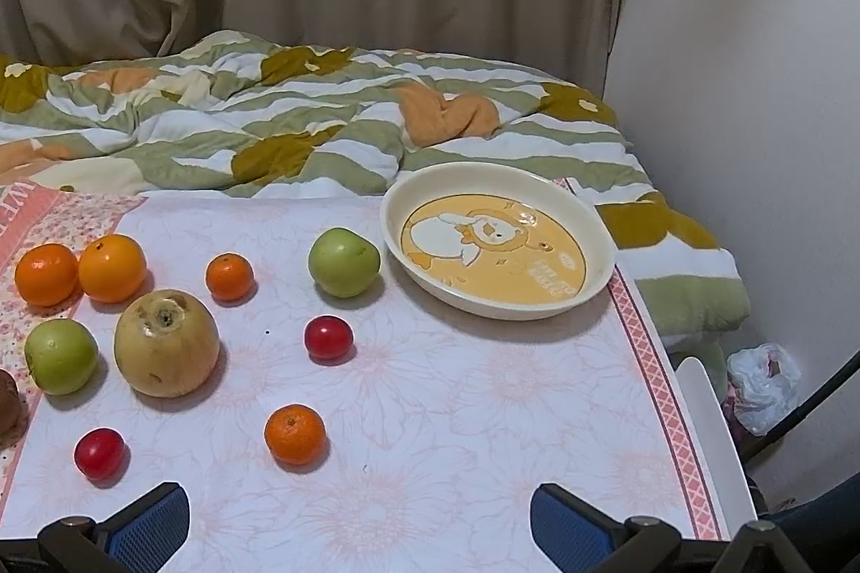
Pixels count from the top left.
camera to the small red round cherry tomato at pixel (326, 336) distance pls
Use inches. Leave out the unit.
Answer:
14.3
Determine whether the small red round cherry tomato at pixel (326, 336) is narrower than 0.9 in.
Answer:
no
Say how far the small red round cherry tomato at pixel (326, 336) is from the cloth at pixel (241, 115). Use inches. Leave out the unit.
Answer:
32.5
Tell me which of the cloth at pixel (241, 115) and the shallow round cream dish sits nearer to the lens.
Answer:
shallow round cream dish
